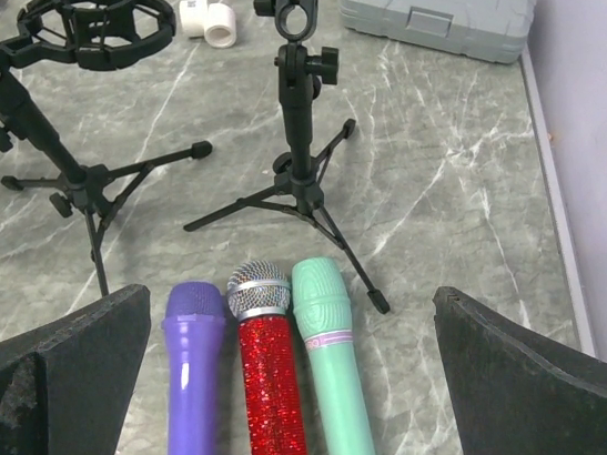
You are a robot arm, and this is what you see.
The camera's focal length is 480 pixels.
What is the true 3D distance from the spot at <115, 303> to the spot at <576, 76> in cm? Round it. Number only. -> 51
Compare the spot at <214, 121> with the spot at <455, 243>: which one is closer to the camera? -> spot at <455, 243>
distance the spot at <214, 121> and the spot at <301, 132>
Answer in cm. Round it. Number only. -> 20
